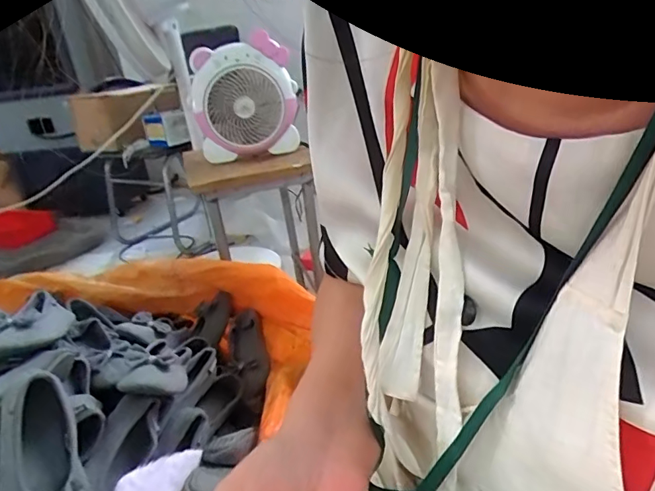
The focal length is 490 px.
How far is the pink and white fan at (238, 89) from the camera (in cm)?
116.6
